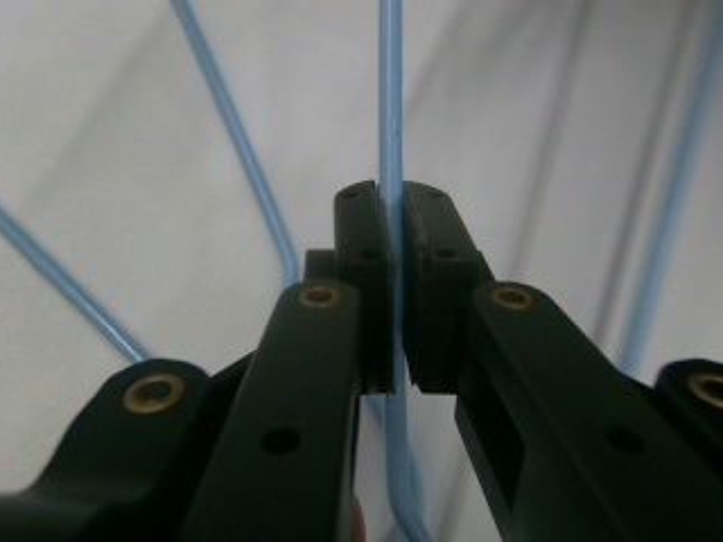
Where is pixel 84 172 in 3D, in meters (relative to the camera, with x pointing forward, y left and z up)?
(0.149, 0.085, 0.030)

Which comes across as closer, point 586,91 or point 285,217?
point 285,217

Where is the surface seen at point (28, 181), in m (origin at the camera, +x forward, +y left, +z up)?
(0.147, 0.101, 0.027)

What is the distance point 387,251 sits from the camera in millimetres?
91

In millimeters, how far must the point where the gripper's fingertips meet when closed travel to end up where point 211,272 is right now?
63

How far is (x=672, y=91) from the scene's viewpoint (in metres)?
0.18

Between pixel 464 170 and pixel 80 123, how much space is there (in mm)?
125

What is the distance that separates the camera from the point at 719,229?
0.17 m

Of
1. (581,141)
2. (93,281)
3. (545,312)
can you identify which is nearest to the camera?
(545,312)

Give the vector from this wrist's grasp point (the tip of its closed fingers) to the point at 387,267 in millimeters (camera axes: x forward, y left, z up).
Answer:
(-19, 0, -4)

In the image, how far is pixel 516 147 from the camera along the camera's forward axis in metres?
0.17

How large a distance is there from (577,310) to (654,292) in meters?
0.03

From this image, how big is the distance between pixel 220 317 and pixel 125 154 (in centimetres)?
6.0

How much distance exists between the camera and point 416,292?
0.09 metres

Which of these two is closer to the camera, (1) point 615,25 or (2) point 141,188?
(2) point 141,188

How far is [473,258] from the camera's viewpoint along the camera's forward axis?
8.6 centimetres

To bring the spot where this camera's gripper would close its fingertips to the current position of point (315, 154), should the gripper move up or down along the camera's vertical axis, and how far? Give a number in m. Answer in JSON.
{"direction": "up", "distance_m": 0.033}

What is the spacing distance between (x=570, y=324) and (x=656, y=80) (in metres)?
0.16

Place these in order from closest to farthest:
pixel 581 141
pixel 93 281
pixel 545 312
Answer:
pixel 545 312 → pixel 93 281 → pixel 581 141

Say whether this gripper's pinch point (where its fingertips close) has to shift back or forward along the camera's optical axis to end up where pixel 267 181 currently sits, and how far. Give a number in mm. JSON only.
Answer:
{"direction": "forward", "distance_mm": 48}

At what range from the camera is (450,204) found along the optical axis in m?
0.10

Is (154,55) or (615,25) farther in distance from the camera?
(615,25)

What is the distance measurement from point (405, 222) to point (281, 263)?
5.6 centimetres

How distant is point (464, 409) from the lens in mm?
86

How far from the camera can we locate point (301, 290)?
8.3 centimetres

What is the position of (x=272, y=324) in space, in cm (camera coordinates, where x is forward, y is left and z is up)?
(7.4, 1.3, -0.8)

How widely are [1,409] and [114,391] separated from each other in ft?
0.32
